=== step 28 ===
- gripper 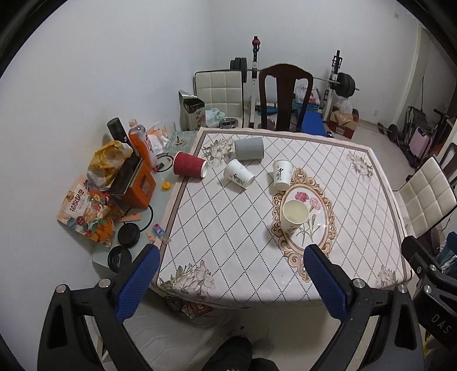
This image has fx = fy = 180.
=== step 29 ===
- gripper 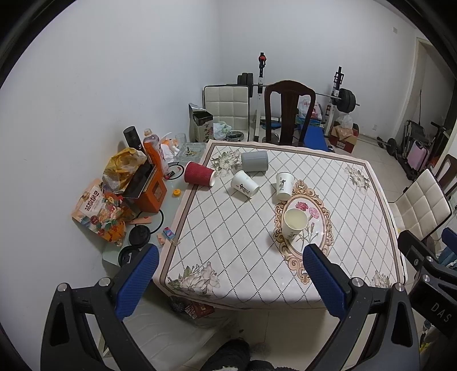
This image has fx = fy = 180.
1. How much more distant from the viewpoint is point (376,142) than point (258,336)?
Point (376,142) is farther by 1360 mm.
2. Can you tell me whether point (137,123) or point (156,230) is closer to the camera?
It looks like point (156,230) is nearer.
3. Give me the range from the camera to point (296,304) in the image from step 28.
Depth: 374 mm.
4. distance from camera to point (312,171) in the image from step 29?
Depth: 714 mm.
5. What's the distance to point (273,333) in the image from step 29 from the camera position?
807 mm from the camera.
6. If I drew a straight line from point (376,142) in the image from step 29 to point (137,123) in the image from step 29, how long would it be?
3362 mm
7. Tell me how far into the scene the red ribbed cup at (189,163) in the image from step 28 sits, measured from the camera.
Maybe 601 mm.
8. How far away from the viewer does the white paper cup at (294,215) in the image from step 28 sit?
That's 441 mm.
